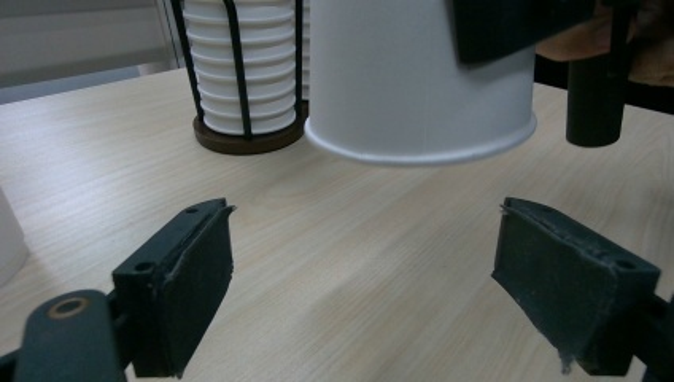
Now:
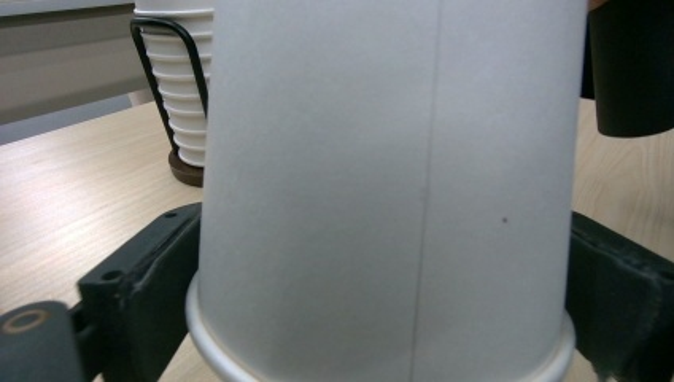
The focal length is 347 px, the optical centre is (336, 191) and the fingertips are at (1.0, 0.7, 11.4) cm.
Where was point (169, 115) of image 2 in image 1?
[198, 80]
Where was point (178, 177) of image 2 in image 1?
[203, 143]
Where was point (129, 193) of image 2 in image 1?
[149, 156]
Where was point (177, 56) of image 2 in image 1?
[215, 18]
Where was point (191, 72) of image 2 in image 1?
[228, 36]
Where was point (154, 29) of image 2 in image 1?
out of view
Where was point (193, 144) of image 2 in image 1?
[222, 110]
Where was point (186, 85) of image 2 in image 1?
[222, 49]
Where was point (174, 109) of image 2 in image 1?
[205, 73]
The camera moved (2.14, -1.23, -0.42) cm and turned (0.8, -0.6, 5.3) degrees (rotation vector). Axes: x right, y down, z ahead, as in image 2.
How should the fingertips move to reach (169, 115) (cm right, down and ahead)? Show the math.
In image 1: (198, 80)
Lens distortion: small
Corrected for the turn = (198, 80) rotated by (-0.8, 0.6, -5.3) degrees = (193, 99)
Parallax in x = 193 - 169 = 24 px
Pixels from centre = 193 - 336 = -143 px
Depth = (focal length * move right - pixels from centre * move ahead) / parallax = (347 * 2.14 - (-143) * (-0.42)) / 24 = (742.58 - 60.06) / 24 = 682.52 / 24 = 28.4 cm
Right of the camera ≈ -13.9 cm
Down from the camera ≈ -6.3 cm
From the fingertips = (right, down, depth) - fingertips = (-13.9, -6.3, 28.4) - (1.0, 0.7, 11.4) = (-14.9, -7.0, 17.0) cm
Between the fingers? no
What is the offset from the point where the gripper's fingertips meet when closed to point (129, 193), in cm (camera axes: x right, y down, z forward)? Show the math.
In image 1: (149, 156)
Lens distortion: small
Corrected for the turn = (149, 156) rotated by (-0.8, 0.6, -5.3) degrees = (152, 178)
Parallax in x = 152 - 129 = 23 px
Pixels from centre = 152 - 336 = -184 px
Depth = (focal length * move right - pixels from centre * move ahead) / parallax = (347 * 2.14 - (-184) * (-0.42)) / 23 = (742.58 - 77.28) / 23 = 665.3 / 23 = 28.9 cm
Right of the camera ≈ -17.4 cm
Down from the camera ≈ 0.2 cm
From the fingertips = (right, down, depth) - fingertips = (-17.4, 0.2, 28.9) - (1.0, 0.7, 11.4) = (-18.4, -0.5, 17.5) cm
Between the fingers? no
